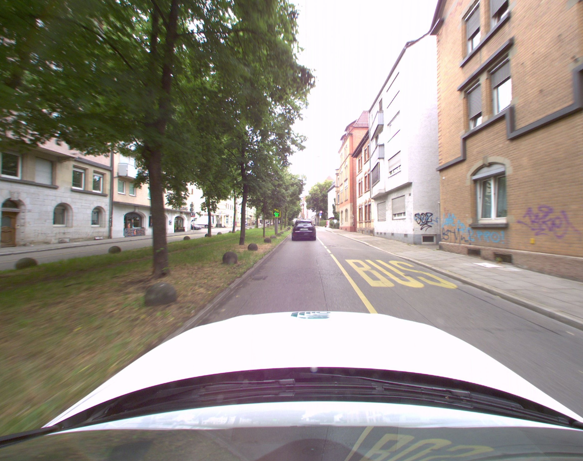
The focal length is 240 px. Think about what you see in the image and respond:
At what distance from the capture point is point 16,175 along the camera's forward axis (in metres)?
19.0

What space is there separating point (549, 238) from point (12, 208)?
1060 inches

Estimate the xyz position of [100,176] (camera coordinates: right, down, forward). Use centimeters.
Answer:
(-1725, -488, 2318)

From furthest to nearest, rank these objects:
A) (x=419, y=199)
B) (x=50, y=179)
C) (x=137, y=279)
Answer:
(x=50, y=179)
(x=419, y=199)
(x=137, y=279)

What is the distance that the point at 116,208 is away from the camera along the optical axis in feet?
81.5

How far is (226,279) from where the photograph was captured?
6112 millimetres

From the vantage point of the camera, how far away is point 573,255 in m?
5.51

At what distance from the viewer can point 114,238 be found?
927 inches

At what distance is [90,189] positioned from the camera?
865 inches

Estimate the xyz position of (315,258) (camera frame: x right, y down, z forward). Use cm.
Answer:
(104, 113, 1002)

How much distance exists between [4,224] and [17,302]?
1824cm

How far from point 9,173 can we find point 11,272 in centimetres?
1736

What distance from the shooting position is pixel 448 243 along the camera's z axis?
10.7 metres

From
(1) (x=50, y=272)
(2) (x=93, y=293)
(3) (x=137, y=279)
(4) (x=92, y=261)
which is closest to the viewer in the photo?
(2) (x=93, y=293)

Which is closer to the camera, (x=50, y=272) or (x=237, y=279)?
(x=237, y=279)

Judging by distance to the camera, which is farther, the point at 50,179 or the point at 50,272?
the point at 50,179

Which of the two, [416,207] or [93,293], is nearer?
[93,293]

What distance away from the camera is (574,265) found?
17.8 feet

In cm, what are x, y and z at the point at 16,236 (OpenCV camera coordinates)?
(-1781, 34, 1716)

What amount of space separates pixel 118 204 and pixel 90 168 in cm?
424

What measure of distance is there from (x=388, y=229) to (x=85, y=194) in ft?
82.6

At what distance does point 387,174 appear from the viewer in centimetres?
1789

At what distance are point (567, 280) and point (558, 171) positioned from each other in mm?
2695
